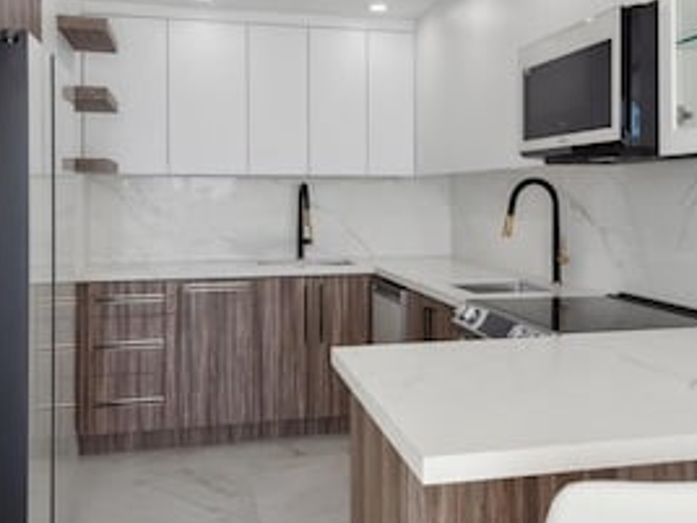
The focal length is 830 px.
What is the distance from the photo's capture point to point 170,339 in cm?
427

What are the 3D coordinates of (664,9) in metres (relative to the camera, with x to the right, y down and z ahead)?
(0.86, -0.69, 2.14)

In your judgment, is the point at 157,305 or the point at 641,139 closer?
the point at 641,139

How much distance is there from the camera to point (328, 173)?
4.77 meters

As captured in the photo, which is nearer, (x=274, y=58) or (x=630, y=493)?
(x=630, y=493)

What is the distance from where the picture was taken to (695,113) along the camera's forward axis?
6.79 ft

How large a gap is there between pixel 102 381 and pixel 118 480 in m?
0.53

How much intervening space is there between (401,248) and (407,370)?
11.2 feet

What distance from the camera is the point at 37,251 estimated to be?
249cm

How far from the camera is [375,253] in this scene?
5.11 m

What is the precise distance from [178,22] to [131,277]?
1424 mm

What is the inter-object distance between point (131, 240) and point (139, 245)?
0.05m

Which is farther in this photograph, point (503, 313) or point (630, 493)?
point (503, 313)

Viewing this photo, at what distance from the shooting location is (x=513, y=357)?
1.84m

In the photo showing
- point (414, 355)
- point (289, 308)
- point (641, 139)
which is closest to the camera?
point (414, 355)

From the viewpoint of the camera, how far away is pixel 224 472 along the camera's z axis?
398 cm

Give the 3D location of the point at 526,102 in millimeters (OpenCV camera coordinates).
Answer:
(657, -584, 2957)

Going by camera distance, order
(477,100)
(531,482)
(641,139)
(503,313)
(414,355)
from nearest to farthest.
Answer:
(531,482)
(414,355)
(641,139)
(503,313)
(477,100)

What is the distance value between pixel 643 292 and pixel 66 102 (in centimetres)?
216

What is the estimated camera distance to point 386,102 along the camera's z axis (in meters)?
4.81

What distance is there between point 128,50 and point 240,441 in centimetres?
215

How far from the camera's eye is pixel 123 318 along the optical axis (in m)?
4.21

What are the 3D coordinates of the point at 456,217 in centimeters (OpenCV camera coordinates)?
(67, -28, 504)
